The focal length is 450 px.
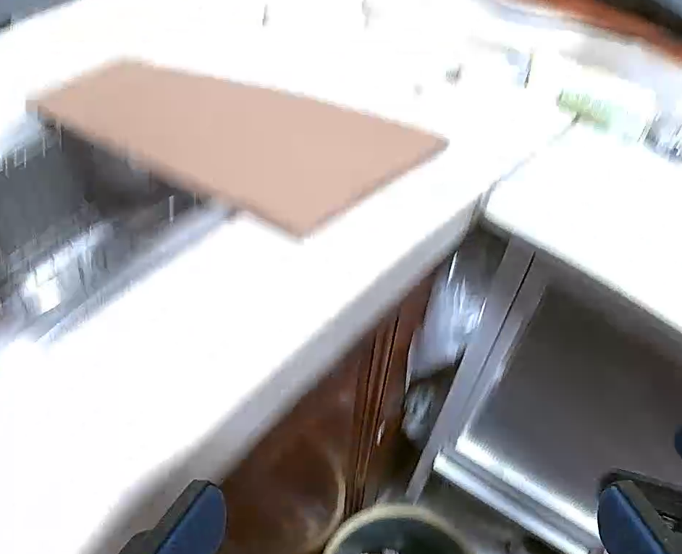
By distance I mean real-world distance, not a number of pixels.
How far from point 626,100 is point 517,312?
29.3cm

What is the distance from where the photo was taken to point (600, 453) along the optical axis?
1.131 feet

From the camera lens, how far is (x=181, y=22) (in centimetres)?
58.0

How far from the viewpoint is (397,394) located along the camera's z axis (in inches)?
17.62

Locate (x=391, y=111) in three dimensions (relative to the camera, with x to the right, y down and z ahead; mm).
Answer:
(40, -148, 375)

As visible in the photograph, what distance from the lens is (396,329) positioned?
0.332 metres

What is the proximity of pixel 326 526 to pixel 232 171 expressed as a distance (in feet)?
1.523

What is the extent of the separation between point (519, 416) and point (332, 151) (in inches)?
11.91

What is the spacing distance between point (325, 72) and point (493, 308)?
31.0cm

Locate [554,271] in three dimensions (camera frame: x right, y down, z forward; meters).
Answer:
(0.137, -0.007, 0.267)

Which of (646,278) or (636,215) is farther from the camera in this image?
(636,215)

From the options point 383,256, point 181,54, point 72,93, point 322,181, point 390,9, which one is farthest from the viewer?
point 390,9

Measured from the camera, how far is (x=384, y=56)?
0.533 m

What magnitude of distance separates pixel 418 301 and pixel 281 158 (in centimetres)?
14.6

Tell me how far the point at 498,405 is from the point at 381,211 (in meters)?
0.262

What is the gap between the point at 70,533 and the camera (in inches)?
4.58

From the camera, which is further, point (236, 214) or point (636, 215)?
point (636, 215)

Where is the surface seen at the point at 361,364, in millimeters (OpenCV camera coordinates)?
(15, 63, 316)

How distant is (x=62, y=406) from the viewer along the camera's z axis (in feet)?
0.504

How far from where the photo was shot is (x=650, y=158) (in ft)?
1.320

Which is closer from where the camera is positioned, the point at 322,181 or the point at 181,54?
the point at 322,181

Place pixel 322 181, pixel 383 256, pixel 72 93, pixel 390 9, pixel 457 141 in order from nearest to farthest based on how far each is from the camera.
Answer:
pixel 383 256, pixel 322 181, pixel 457 141, pixel 72 93, pixel 390 9

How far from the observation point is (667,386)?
0.859 feet
